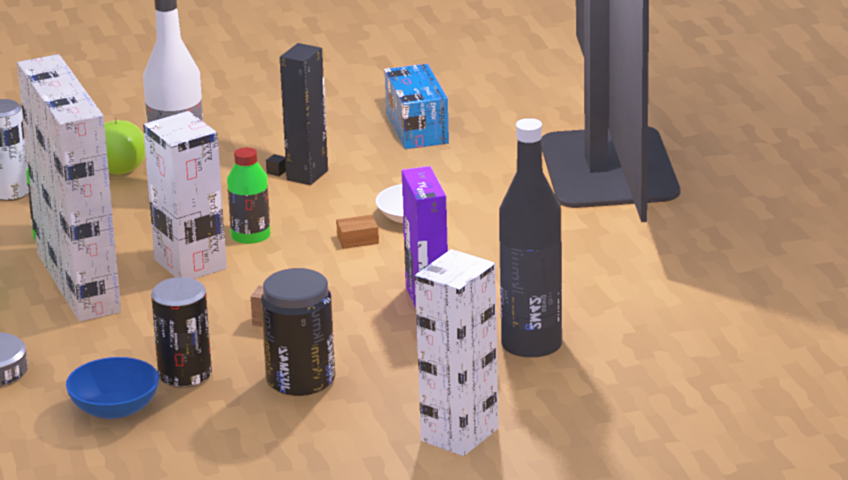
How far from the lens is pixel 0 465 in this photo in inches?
131.12

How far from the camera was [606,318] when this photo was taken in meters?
3.59

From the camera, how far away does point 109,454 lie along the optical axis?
3.35 m

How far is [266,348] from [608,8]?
0.73 m

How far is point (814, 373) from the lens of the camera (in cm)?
345.9

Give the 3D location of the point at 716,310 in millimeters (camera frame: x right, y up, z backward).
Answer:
(369, -89, -3600)

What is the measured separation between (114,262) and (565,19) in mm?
1072

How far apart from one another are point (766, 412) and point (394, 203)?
702 millimetres

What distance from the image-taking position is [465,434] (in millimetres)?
3308

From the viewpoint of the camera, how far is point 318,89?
12.786 ft

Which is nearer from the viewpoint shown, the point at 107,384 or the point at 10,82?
the point at 107,384

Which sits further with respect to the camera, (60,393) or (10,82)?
(10,82)

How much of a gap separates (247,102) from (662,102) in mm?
605

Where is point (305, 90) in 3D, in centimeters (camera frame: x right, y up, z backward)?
(-16.1, 20.2, -386.5)

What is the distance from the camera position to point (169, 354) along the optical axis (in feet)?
11.31

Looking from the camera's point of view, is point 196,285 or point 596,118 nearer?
point 196,285

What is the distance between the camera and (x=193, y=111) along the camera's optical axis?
3.83m
